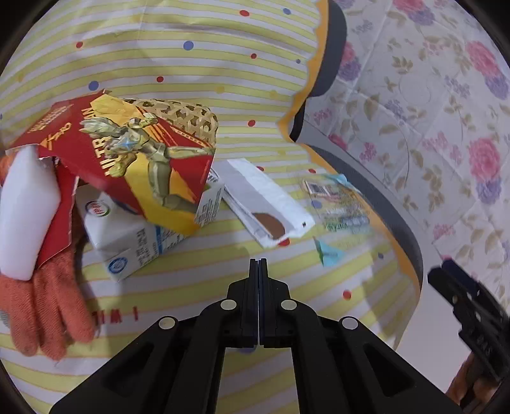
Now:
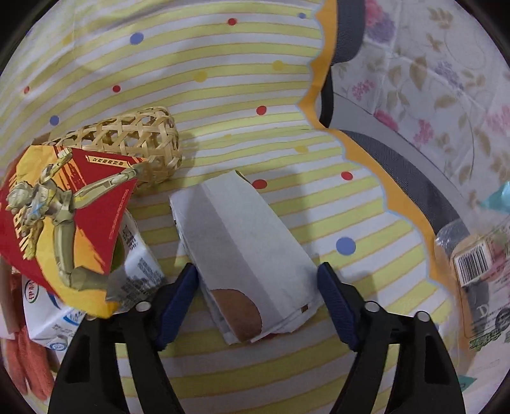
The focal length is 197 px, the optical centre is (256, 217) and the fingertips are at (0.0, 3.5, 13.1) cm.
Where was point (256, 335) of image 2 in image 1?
[282, 235]
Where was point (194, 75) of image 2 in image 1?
[216, 87]
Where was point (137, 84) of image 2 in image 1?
[176, 81]
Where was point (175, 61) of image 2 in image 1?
[208, 73]
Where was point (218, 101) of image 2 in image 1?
[225, 110]
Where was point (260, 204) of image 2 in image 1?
[266, 177]
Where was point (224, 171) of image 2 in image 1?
[234, 158]
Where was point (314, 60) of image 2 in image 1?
[297, 94]
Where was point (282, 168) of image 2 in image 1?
[271, 162]
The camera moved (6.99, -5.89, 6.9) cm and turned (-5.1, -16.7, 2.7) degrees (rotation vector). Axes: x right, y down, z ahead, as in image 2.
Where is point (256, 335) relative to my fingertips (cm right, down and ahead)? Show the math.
In image 1: (282, 235)
Lens distortion: too large to triangulate
Estimated depth: about 8.6 cm
Right of the camera: about 0.0 cm
Down from the camera: about 5.9 cm
Offset = (right, down, depth) - fingertips = (0.0, 5.9, 8.6) - (0.0, 3.5, 13.1) = (0.0, 2.4, -4.5) cm
Would the fingertips close on that exact spot? maybe
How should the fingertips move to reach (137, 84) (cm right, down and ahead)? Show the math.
In image 1: (176, 81)
Lens distortion: too large to triangulate
Estimated depth: about 14.5 cm
Right of the camera: about -12.7 cm
Down from the camera: about -14.2 cm
Offset = (right, down, depth) - fingertips = (-12.7, -14.2, 14.5) - (0.0, 3.5, 13.1) = (-12.7, -17.7, 1.4) cm
Would the fingertips close on that exact spot? no
